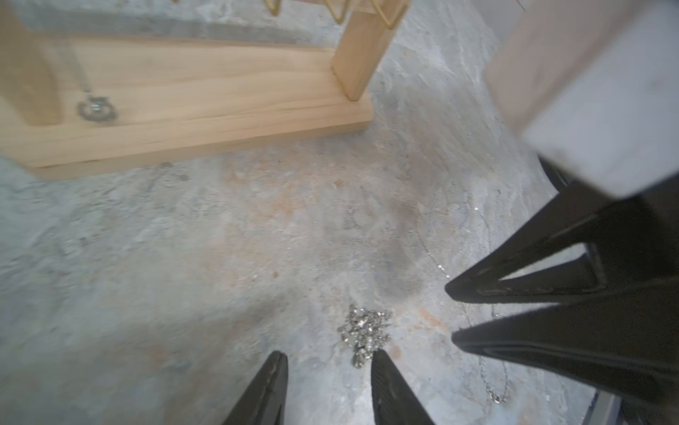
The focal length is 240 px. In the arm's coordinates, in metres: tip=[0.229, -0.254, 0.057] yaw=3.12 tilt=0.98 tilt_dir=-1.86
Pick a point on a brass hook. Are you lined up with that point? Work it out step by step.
Brass hook: pixel (390, 27)
Spot straight below the gripper: (299, 354)
Error right in the image ~ 0.034 m
Error up in the image ~ 0.193 m
Image right, in the arm's axes = (cos(yaw), sin(yaw)) = (cos(3.12), sin(3.12)) = (-1.000, 0.022)
Image up, in the arm's axes = (-sin(yaw), cos(yaw)) = (-0.022, -1.000)
Move = error right * image right + error up * image up = 0.034 * (-1.000, 0.022) + 0.193 * (-0.022, -1.000) = (-0.038, -0.192) m
Goal = tip + move = (0.229, -0.254) + (-0.038, -0.192) = (0.191, -0.446) m
Length of the move = sqrt((-0.038)**2 + (-0.192)**2) = 0.196 m
Lined up (within 0.02 m)? 0.196 >= 0.02, so no
